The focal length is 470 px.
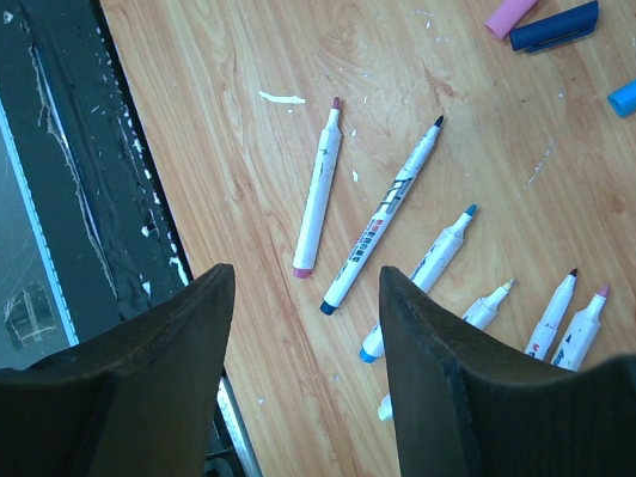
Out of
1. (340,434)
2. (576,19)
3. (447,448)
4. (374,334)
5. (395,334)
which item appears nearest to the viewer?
(447,448)

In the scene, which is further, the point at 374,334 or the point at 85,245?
the point at 85,245

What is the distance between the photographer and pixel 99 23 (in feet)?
1.147

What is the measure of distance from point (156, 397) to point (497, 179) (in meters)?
0.220

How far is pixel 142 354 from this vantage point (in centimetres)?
8.1

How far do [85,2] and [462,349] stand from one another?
39.5 cm

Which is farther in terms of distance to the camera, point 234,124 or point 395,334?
point 234,124

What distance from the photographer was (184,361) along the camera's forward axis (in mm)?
100

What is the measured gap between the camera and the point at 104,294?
0.362 metres

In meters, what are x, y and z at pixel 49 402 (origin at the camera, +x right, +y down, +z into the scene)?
(-0.030, 0.018, 0.052)

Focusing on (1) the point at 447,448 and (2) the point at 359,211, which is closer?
(1) the point at 447,448

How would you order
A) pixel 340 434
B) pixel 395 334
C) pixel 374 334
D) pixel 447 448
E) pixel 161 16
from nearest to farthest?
pixel 447 448
pixel 395 334
pixel 374 334
pixel 340 434
pixel 161 16

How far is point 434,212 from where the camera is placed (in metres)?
0.266

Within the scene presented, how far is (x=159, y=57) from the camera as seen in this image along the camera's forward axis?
33.0 cm

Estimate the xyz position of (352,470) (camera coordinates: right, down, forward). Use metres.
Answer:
(0.022, 0.146, 0.299)

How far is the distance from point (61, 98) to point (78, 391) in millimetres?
378

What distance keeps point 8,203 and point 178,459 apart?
386 millimetres

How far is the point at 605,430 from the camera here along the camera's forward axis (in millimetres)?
37

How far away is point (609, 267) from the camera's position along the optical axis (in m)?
0.236

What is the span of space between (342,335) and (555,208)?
0.143 m

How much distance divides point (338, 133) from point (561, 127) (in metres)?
0.122

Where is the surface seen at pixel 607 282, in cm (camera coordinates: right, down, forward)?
(15.0, 2.3, 23.7)

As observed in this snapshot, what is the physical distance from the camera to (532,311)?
0.251 m
